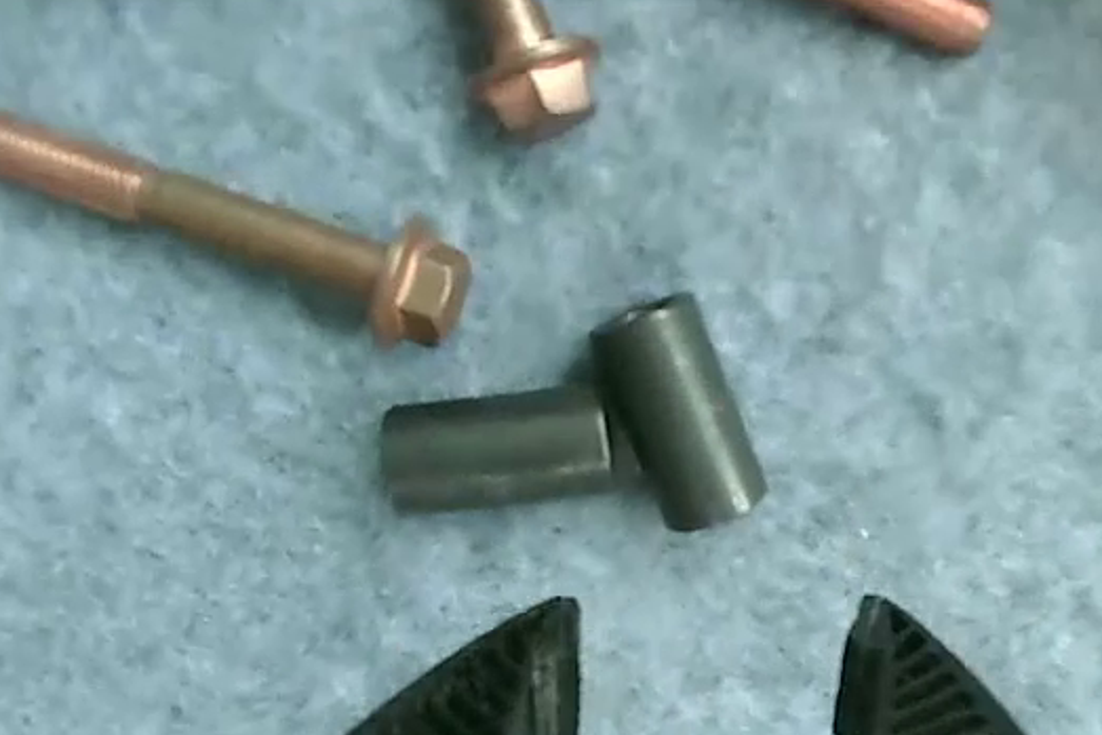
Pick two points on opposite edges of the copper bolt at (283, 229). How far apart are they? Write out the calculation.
True span ≈ 6.4 cm
Edges: (68, 134), (461, 308)
Span in the image = √((461 - 68)² + (308 - 134)²) = 430 px
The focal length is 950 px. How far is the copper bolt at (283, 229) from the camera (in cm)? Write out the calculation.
Distance from the camera = focal length · true span / span in the image = 950 · 6.4 / 430 = 14.1 cm
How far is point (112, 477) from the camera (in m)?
0.157
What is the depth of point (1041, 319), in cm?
15.7
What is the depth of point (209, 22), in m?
0.142
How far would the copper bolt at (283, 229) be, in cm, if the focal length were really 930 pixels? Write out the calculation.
Distance from the camera = focal length · true span / span in the image = 930 · 6.4 / 430 = 13.8 cm
